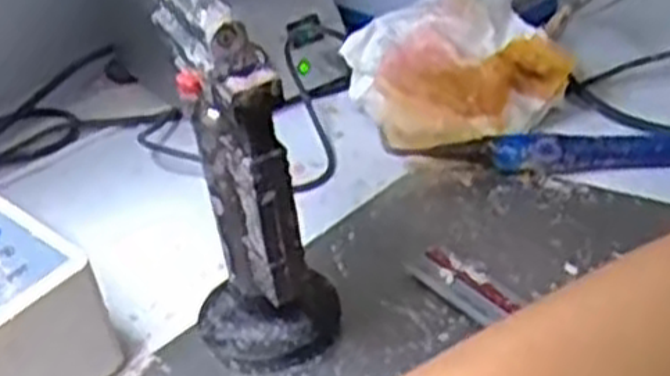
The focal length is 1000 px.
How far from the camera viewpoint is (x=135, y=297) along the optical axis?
45.5 centimetres

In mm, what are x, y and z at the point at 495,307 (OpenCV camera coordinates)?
(66, 49, 410)

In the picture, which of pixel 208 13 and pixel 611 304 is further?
pixel 208 13

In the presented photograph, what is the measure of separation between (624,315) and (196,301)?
9.18 inches

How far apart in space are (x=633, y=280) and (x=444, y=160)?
0.263m

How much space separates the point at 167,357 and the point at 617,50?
0.356m

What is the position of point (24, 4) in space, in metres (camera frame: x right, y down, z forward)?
(-0.190, -0.112, 0.609)

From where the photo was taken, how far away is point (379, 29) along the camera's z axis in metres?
0.549

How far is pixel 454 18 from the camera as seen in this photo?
0.560 m

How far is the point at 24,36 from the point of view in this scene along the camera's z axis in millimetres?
611

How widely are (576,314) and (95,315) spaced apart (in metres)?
0.217

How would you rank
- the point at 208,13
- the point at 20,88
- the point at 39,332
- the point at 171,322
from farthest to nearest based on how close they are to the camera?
the point at 20,88 → the point at 171,322 → the point at 39,332 → the point at 208,13

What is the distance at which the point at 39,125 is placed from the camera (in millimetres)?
601

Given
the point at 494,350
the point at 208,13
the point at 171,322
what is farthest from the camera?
the point at 171,322

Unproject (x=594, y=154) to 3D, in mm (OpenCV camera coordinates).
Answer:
(127, -16, 496)

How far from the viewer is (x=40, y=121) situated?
1.978ft

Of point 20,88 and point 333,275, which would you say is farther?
point 20,88

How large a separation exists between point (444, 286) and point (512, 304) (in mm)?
30

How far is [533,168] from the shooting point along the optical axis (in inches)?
19.62

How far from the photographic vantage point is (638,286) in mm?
250

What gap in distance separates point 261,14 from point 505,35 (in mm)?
138

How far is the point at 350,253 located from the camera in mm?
463
